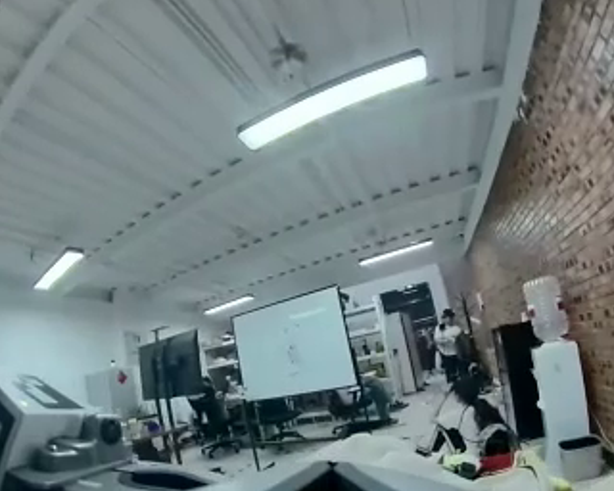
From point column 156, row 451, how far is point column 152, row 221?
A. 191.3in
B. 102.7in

B. 102.7in

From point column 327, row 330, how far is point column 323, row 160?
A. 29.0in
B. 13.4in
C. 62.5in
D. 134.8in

C. 62.5in

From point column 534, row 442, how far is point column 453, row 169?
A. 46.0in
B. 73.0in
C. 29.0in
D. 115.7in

D. 115.7in

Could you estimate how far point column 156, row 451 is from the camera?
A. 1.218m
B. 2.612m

B. 2.612m

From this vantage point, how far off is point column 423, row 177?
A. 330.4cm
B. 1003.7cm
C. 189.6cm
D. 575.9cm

A. 330.4cm

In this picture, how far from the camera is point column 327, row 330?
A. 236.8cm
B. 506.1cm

A. 236.8cm

